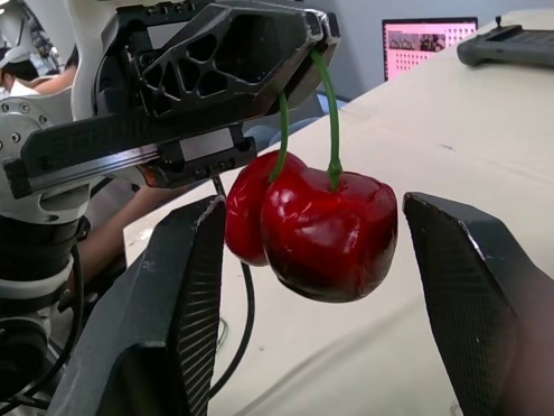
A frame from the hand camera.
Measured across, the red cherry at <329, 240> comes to 3 cm.
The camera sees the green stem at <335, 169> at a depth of 9 cm.
